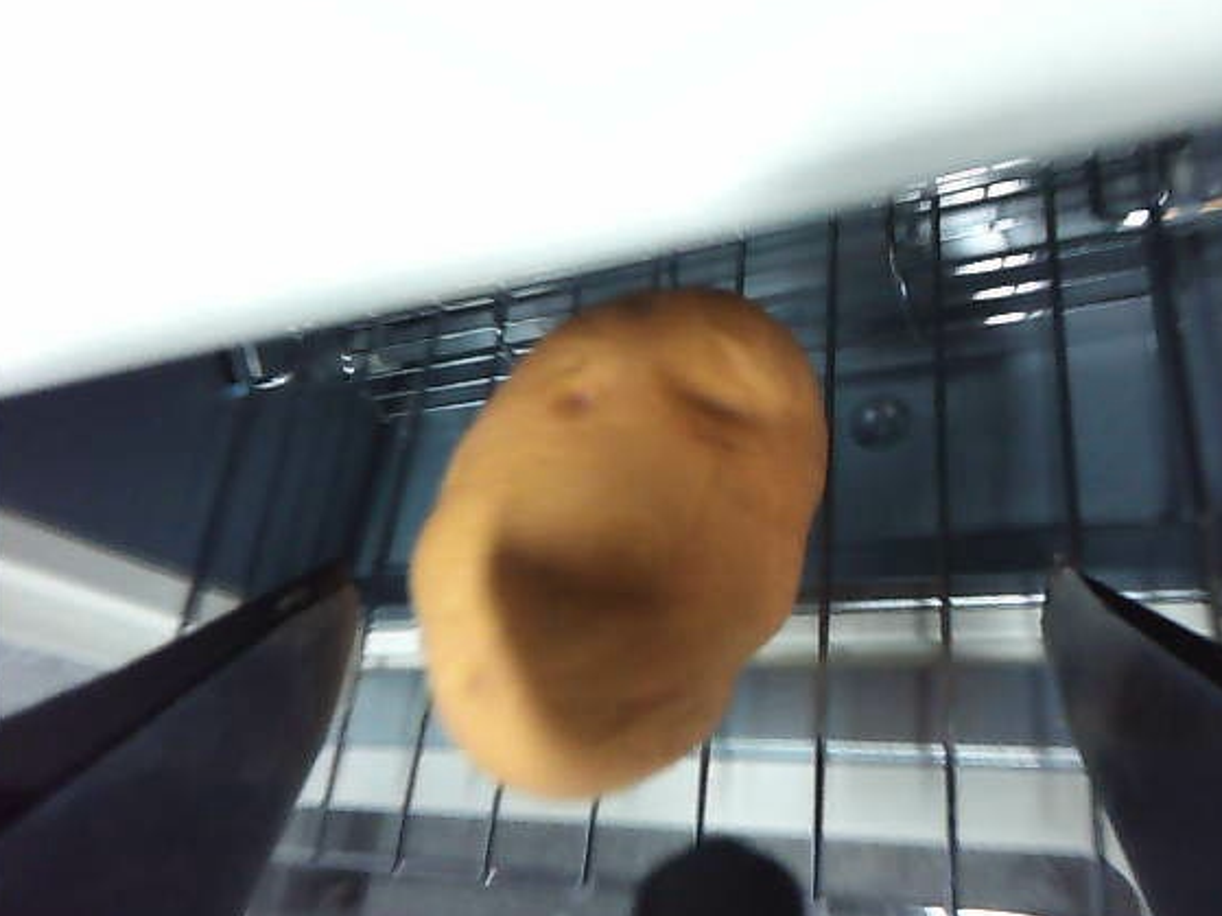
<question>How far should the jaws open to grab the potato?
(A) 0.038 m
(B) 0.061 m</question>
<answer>B</answer>
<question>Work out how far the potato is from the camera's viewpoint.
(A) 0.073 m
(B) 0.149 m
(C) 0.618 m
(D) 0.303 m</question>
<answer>B</answer>
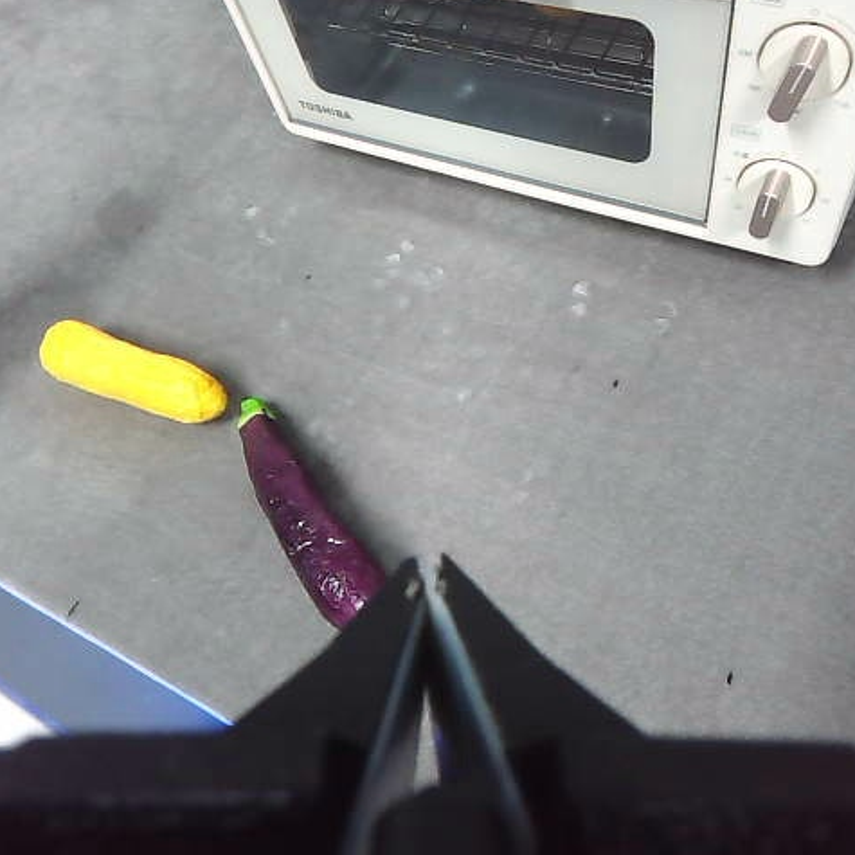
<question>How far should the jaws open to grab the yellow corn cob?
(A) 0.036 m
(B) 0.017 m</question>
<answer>A</answer>
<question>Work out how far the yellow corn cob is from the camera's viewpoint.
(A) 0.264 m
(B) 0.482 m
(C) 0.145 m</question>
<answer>B</answer>
